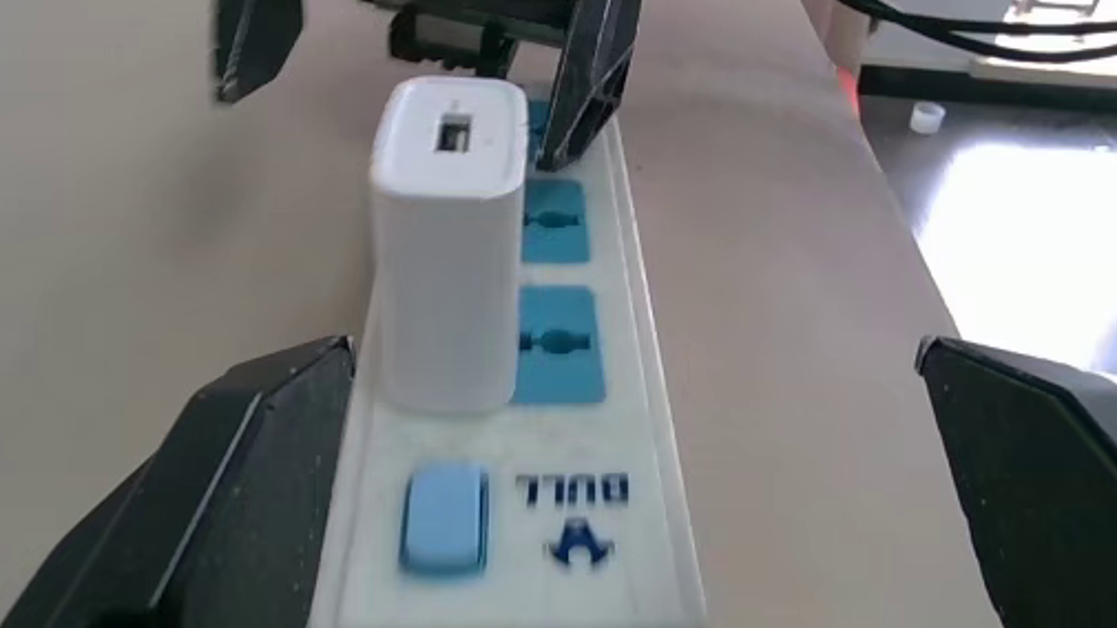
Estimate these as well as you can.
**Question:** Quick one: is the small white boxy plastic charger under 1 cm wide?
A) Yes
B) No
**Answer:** B

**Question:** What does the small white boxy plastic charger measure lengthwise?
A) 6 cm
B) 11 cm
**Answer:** A

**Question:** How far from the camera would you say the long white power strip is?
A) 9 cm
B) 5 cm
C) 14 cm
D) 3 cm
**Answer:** C

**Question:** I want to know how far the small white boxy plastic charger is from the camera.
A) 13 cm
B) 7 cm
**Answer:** A

